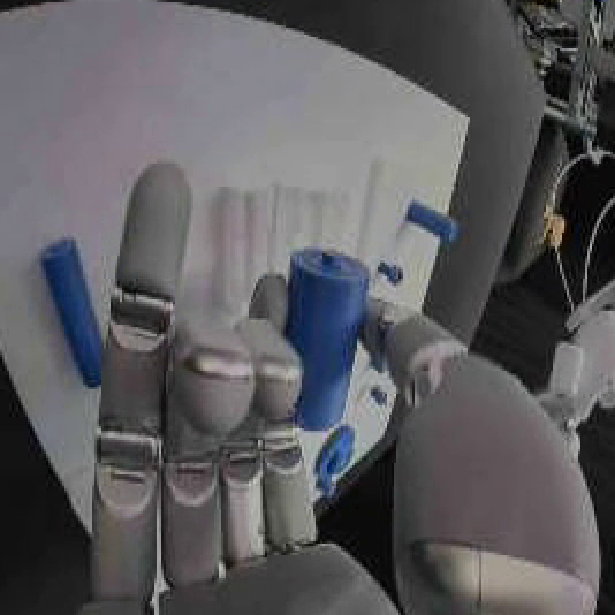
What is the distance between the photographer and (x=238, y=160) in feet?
0.462

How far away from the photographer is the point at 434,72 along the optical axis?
22.2cm

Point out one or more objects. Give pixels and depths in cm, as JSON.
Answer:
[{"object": "blue rod", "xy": [74, 309], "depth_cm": 9.7}]

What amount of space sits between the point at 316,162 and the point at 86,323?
0.133 meters

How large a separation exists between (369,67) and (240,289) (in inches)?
5.24

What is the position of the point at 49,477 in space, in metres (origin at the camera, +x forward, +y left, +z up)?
(0.117, 0.136, -0.065)

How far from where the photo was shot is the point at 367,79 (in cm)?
17.4

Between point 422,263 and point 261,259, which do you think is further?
point 422,263

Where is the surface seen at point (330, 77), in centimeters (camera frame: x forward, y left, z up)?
(15.7, -1.2, 10.2)

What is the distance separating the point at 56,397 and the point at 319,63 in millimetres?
183

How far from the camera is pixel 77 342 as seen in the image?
101mm

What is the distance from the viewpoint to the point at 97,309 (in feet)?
0.384

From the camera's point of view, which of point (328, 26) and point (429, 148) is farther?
point (429, 148)

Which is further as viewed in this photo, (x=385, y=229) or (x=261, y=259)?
(x=385, y=229)

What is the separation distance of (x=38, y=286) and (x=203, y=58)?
98 millimetres

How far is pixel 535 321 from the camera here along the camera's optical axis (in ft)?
6.744

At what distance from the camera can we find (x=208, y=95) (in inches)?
4.72

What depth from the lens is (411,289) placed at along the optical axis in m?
0.322
